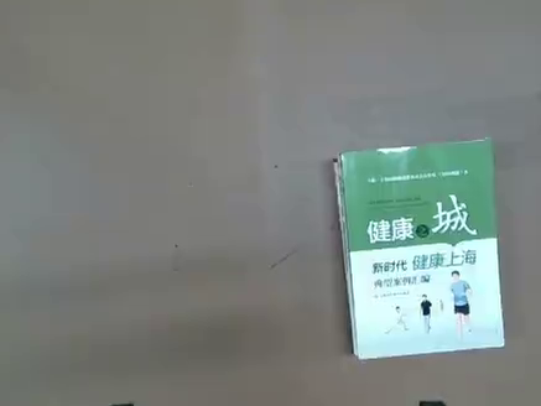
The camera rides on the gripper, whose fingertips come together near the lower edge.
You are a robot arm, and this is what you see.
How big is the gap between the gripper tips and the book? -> Approx. 0.420 m.
